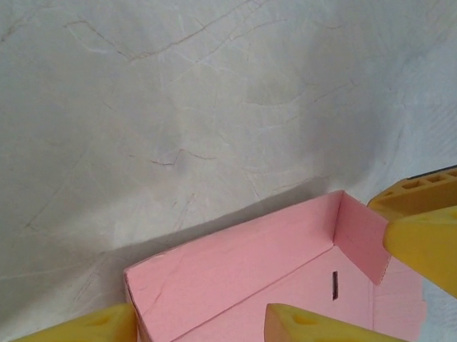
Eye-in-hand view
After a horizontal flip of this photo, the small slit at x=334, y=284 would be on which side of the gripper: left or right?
left
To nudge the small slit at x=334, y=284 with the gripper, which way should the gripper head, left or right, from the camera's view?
right
